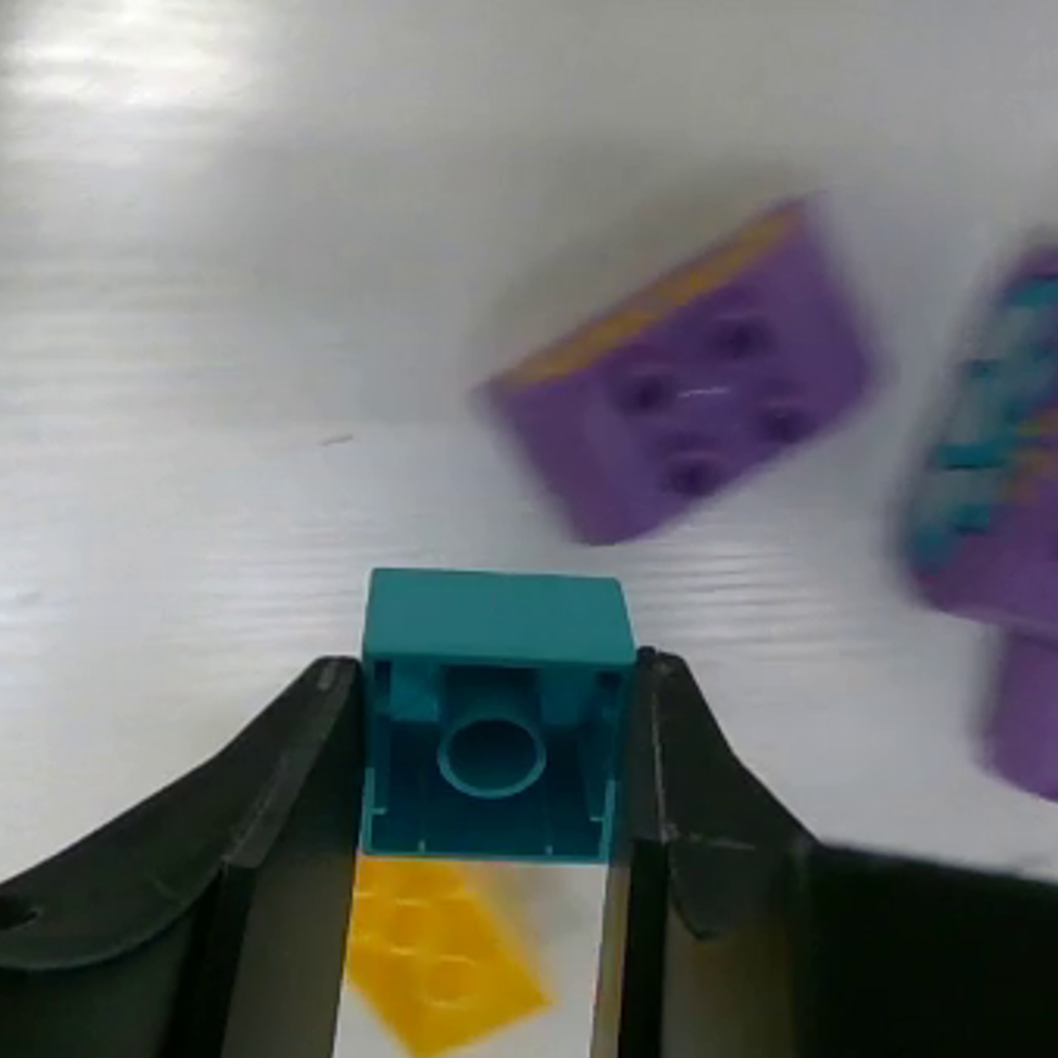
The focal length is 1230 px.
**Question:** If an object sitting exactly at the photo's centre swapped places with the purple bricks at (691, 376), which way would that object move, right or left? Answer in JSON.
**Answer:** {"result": "right"}

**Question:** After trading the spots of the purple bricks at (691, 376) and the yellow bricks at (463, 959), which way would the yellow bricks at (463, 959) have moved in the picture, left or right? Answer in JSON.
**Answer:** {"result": "right"}

